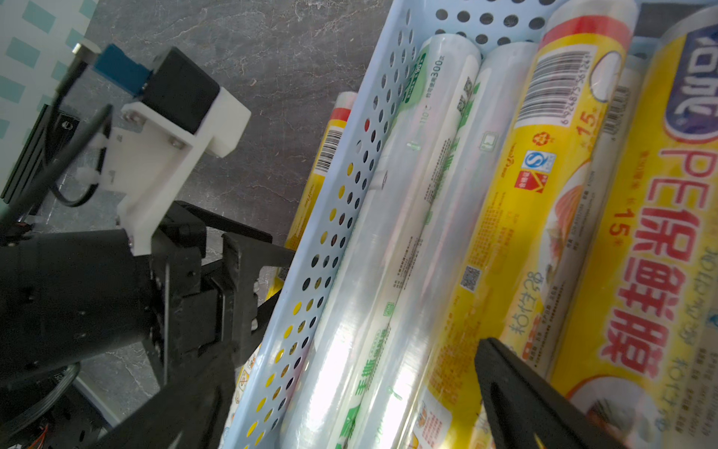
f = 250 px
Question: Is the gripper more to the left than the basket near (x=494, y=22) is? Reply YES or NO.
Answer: YES

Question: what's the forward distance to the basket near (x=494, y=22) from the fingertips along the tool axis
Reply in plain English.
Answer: Estimated 14 cm.

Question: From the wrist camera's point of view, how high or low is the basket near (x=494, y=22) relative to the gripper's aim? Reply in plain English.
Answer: Nudge it 12 cm up.

